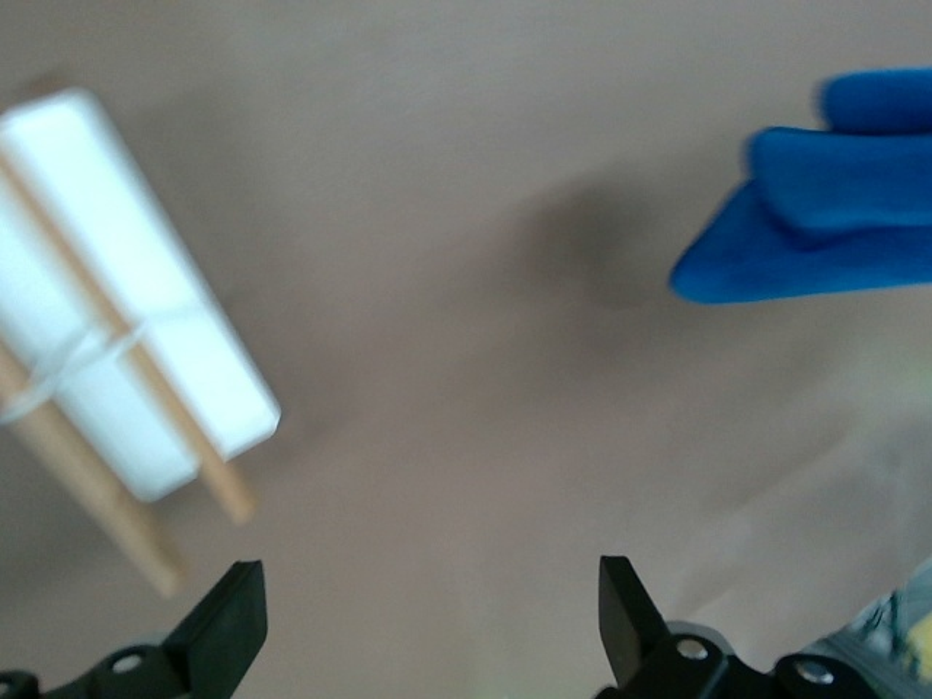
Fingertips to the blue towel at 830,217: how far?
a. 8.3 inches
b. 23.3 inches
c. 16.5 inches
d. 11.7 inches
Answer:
d
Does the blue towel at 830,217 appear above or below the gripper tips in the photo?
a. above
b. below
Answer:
a
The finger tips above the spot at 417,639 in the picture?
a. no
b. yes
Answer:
b
